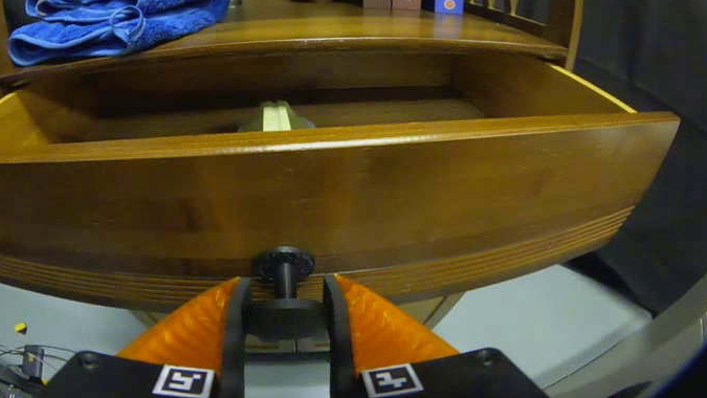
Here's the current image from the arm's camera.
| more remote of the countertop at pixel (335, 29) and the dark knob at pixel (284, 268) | the countertop |
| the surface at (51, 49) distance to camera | 16.8 centimeters |
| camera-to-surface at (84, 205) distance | 11.1 centimeters |
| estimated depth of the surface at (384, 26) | 25.2 centimeters |
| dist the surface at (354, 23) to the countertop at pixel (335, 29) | 3.9 centimeters |
